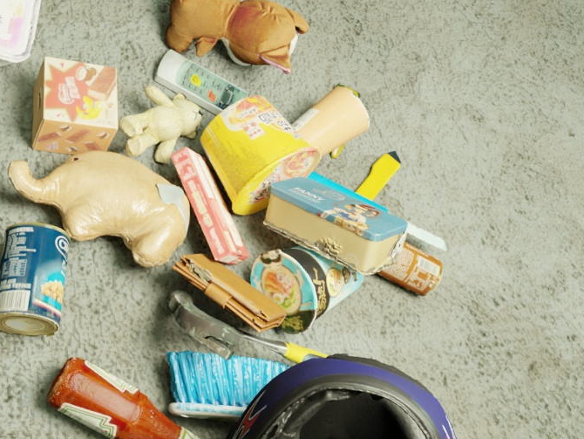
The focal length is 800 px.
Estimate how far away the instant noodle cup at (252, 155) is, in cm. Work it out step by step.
Endpoints: (232, 212), (317, 148)
True span ≈ 14.1 cm
Apparent span = √((317 − 232)² + (212 − 148)²) = 106 px
Depth = focal length × true span / apparent span = 800 × 14.1 / 106 = 106.4 cm
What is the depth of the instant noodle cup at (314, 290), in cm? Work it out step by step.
Endpoints: (281, 330), (354, 271)
True span ≈ 12.1 cm
Apparent span = √((354 − 281)² + (330 − 271)²) = 94 px
Depth = focal length × true span / apparent span = 800 × 12.1 / 94 = 103.0 cm
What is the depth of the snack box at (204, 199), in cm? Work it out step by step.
Endpoints: (184, 147), (234, 264)
True span ≈ 16.5 cm
Apparent span = √((234 − 184)² + (264 − 147)²) = 127 px
Depth = focal length × true span / apparent span = 800 × 16.5 / 127 = 103.9 cm
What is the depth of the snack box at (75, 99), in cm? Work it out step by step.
Endpoints: (75, 61), (75, 154)
True span ≈ 11.8 cm
Apparent span = 154 − 61 = 93 px
Depth = focal length × true span / apparent span = 800 × 11.8 / 93 = 101.5 cm
